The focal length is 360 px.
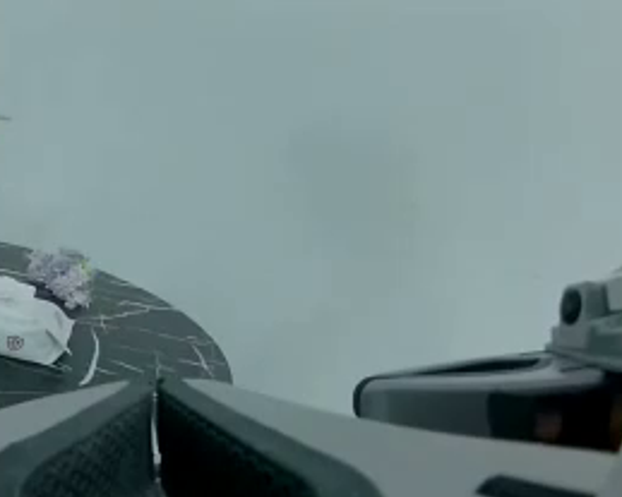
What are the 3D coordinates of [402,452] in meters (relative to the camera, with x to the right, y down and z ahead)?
(0.021, 0.041, 0.075)

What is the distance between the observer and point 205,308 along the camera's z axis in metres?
0.837

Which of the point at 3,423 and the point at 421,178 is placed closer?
the point at 3,423

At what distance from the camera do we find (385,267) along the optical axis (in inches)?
32.31

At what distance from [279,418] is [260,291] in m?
0.759

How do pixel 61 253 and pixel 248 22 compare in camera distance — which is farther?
pixel 248 22

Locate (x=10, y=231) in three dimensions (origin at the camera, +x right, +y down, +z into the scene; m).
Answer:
(-0.855, -0.035, 0.803)

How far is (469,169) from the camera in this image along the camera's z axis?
0.808m

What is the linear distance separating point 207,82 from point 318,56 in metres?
0.279

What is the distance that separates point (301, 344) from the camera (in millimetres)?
834

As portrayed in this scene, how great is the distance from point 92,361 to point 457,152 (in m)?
0.803

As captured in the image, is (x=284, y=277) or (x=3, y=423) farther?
(x=284, y=277)

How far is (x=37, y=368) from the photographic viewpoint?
1.091ft

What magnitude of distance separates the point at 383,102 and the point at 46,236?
0.975 m

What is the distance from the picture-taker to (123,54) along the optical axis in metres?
0.847

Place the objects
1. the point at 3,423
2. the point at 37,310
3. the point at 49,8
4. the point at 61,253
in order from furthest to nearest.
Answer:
the point at 49,8 → the point at 61,253 → the point at 37,310 → the point at 3,423

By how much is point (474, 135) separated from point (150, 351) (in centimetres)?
78.0

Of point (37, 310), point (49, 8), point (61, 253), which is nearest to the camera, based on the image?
point (37, 310)

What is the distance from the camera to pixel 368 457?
0.238ft

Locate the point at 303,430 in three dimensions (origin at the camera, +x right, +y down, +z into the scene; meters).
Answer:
(0.000, 0.041, 0.081)

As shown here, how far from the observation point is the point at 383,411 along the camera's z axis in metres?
0.165

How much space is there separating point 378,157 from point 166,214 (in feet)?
1.685

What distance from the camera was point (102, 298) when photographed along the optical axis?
64.7 cm
